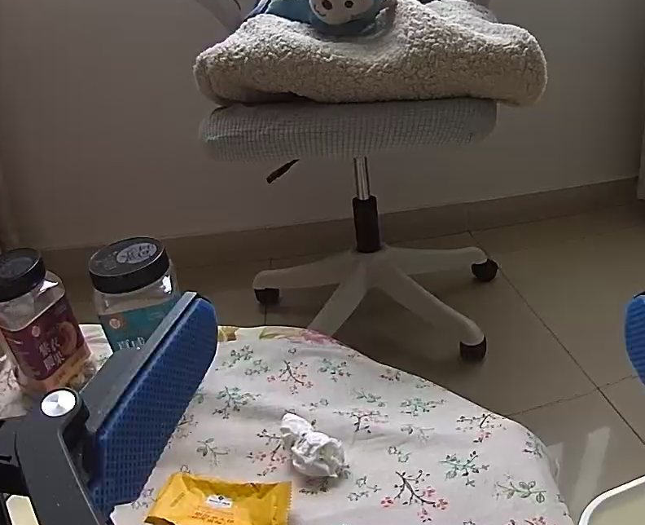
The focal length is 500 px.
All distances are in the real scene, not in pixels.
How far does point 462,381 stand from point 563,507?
0.54m

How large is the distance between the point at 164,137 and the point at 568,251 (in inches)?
45.50

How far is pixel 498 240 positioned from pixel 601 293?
1.296 feet

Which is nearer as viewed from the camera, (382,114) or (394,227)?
(382,114)

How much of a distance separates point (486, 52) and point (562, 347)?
1.972 ft

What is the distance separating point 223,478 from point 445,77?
0.58 metres

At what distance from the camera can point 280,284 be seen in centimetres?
117.6

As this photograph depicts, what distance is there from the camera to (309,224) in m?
1.46

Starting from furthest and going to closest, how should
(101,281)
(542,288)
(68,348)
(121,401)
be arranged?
1. (542,288)
2. (68,348)
3. (101,281)
4. (121,401)

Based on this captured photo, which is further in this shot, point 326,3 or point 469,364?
point 469,364

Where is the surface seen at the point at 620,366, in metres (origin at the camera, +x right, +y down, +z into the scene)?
(0.545, 0.223, 0.819)

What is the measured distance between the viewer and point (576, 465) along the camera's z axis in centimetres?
65.5

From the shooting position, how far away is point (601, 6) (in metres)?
1.19

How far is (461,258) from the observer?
3.761 feet

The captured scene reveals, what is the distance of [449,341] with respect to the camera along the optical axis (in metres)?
1.00

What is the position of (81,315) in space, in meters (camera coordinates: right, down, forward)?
(-0.658, 0.171, 1.258)

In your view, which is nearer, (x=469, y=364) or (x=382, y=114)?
(x=382, y=114)

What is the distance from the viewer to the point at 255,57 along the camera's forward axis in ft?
2.32

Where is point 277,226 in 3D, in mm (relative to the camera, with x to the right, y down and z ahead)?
(-131, -102, 1458)

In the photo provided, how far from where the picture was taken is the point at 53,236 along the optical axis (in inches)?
56.57

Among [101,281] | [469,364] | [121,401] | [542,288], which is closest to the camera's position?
[121,401]

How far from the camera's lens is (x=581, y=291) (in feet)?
3.51

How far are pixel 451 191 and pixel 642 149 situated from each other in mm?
684
